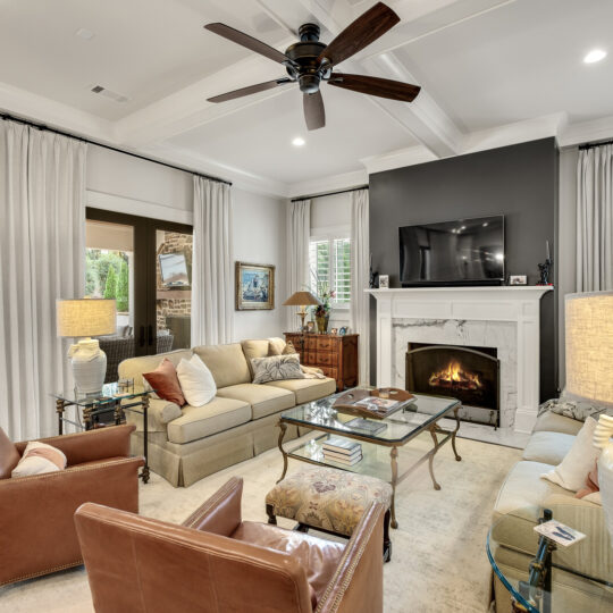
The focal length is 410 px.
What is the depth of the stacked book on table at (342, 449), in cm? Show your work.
Edges: (321, 447), (362, 454)
Real span ≈ 27.1 cm
Apparent span = √((362 - 321)² + (454 - 447)²) = 42 px
Distance from the camera = focal length · real span / apparent span = 410 · 27.1 / 42 = 264.5 cm
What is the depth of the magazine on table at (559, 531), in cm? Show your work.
Edges: (534, 527), (585, 537)
Real span ≈ 17.6 cm
Apparent span = √((585 - 534)² + (537 - 527)²) = 52 px
Distance from the camera = focal length · real span / apparent span = 410 · 17.6 / 52 = 138.8 cm
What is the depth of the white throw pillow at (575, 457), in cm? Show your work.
Edges: (597, 421), (550, 482)
Real span ≈ 36.2 cm
Apparent span = √((597 - 550)² + (482 - 421)²) = 77 px
Distance from the camera = focal length · real span / apparent span = 410 · 36.2 / 77 = 192.8 cm
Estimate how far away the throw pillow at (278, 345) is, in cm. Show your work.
Edges: (277, 337), (277, 355)
Real span ≈ 21.5 cm
Apparent span = 355 - 337 = 18 px
Distance from the camera = focal length · real span / apparent span = 410 · 21.5 / 18 = 489.7 cm
